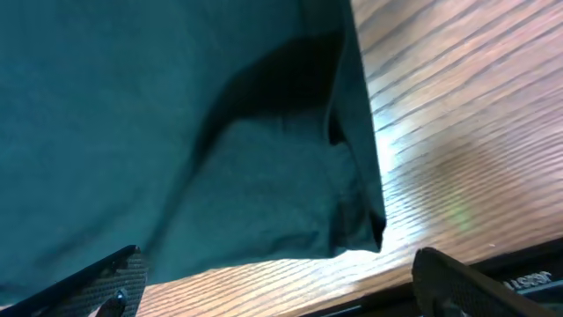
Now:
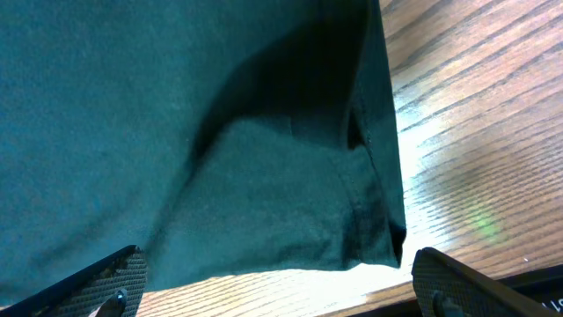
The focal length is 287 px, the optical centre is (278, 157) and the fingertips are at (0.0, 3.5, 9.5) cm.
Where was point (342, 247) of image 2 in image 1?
[329, 236]
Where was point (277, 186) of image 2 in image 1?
[270, 181]
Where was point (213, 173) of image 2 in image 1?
[213, 170]
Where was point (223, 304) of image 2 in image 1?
[220, 297]
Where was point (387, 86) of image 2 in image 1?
[363, 92]
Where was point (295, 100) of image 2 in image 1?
[284, 104]
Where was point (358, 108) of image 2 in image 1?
[339, 110]
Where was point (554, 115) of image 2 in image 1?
[504, 116]
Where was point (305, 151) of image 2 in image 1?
[295, 148]
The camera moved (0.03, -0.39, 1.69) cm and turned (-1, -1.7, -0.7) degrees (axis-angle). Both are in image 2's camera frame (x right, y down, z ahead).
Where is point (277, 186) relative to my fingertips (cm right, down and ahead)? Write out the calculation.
In image 1: (270, 181)
Lens distortion: small
Without the rotation = (270, 181) rotated by (1, 1.7, 0.7) degrees = (278, 176)
Parallax in y = 176 - 186 = -10 px
Pixels from centre = 176 - 157 = 19 px
Depth = (focal length · move down - pixels from centre · move ahead) / parallax = (287 · (-0.39) - 19 · 1.69) / (-10) = (-111.93 - 32.11) / (-10) = -144.04 / (-10) = 14.4 cm
Right of the camera = (x - centre x) · depth / focal length = (277 - 278) · 14.4 / 287 = -0.1 cm
Down from the camera = (y - centre y) · depth / focal length = (186 - 157) · 14.4 / 287 = 1.5 cm
From the fingertips = (right, down, depth) - fingertips = (-0.1, 1.5, 14.4) - (0.0, 3.5, 9.5) = (-0.1, -2.0, 4.9) cm
Between the fingers? no
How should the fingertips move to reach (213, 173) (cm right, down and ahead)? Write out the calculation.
In image 1: (213, 170)
Lens distortion: small
Without the rotation = (213, 170) rotated by (1, 1.7, 0.7) degrees = (222, 164)
Parallax in x = 222 - 213 = 9 px, too small to triangulate
Depth ≈ 15.2 cm
Right of the camera = (x - centre x) · depth / focal length = (213 - 278) · 15.2 / 287 = -3.4 cm
Down from the camera = (y - centre y) · depth / focal length = (173 - 157) · 15.2 / 287 = 0.8 cm
From the fingertips = (right, down, depth) - fingertips = (-3.4, 0.8, 15.2) - (0.0, 3.5, 9.5) = (-3.4, -2.7, 5.7) cm
Between the fingers? no
